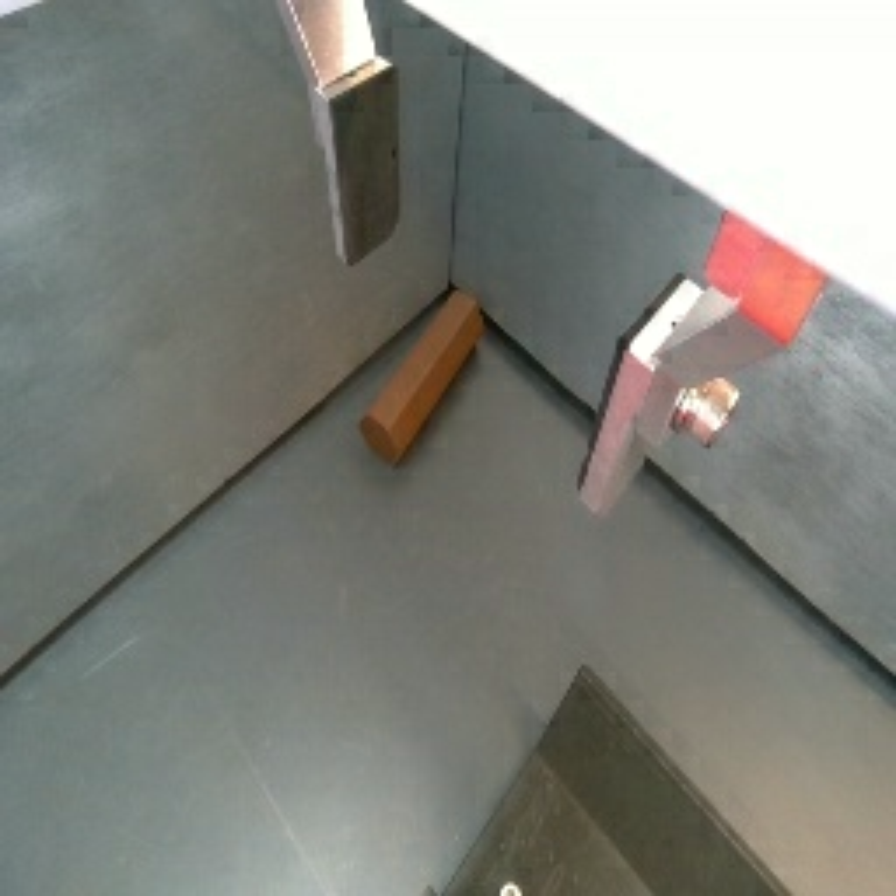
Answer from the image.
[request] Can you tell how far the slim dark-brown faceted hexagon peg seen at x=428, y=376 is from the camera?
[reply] Approximately 13.5 inches
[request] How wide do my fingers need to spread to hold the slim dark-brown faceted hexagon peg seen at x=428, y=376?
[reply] Approximately 1.3 inches
